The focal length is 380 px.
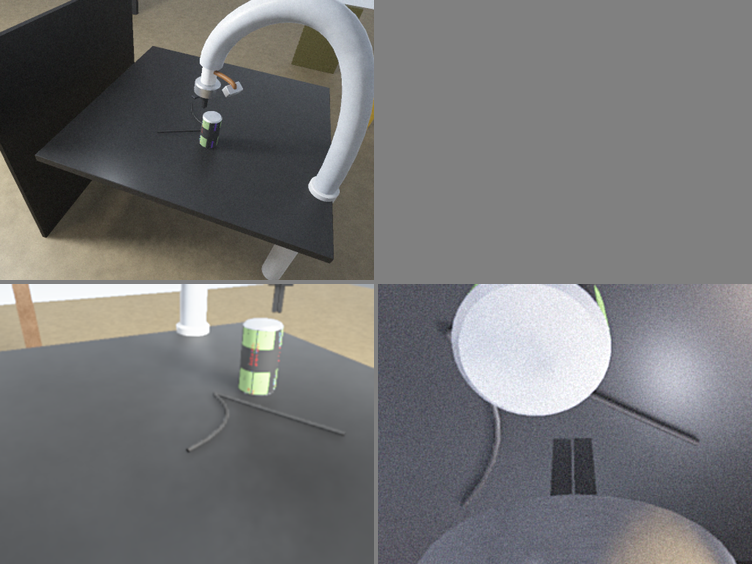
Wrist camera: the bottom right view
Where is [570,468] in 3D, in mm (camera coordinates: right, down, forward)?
(2, 15, 133)

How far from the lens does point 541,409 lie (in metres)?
0.169

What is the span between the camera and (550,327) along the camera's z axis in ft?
0.481

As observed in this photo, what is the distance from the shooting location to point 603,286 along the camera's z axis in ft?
0.839

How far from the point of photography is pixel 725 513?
0.389 meters

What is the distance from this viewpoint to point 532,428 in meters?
0.328

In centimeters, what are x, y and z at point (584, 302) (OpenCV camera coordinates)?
(0.8, -4.6, 14.2)

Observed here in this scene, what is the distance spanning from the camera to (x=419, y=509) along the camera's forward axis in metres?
0.391

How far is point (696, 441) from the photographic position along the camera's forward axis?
327 millimetres

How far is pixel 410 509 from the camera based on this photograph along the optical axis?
392mm

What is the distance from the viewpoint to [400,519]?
400 mm
